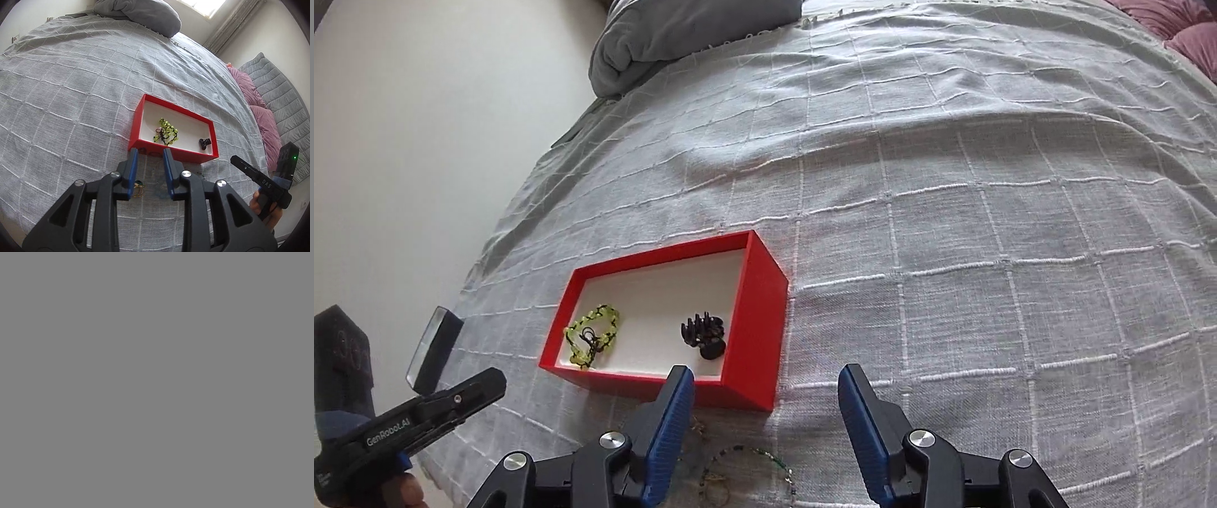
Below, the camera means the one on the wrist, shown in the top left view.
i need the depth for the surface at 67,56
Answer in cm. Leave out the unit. 24.5
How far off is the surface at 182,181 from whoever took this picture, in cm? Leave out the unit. 7.1
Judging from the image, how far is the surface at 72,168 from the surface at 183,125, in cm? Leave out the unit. 21.8
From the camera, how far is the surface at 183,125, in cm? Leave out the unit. 23.6
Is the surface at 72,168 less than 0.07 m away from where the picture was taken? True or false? false
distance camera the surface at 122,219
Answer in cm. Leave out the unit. 14.0
